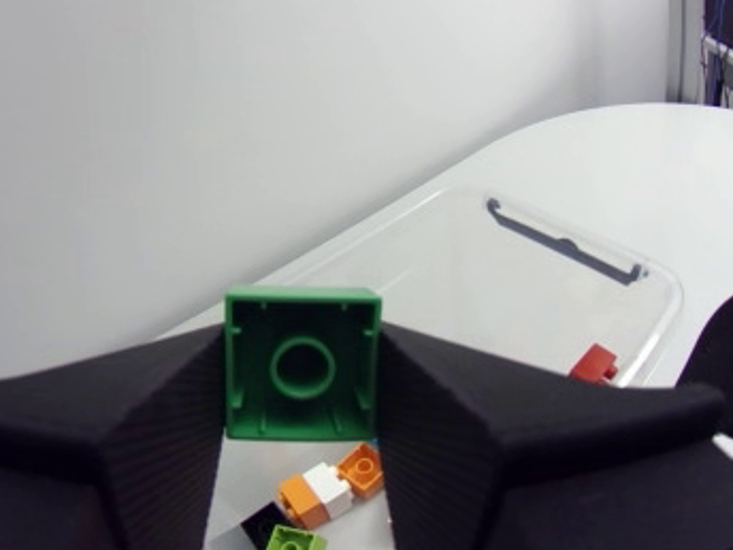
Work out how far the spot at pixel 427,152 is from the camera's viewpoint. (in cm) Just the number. 69.5
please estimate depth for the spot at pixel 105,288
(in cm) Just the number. 47.3
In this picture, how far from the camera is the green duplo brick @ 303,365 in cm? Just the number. 9.8
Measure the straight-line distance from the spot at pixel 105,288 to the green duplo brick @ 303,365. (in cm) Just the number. 46.2
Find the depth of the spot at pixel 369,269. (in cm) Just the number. 31.2
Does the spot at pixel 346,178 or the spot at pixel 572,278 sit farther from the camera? spot at pixel 346,178
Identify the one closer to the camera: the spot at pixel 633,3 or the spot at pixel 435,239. spot at pixel 435,239
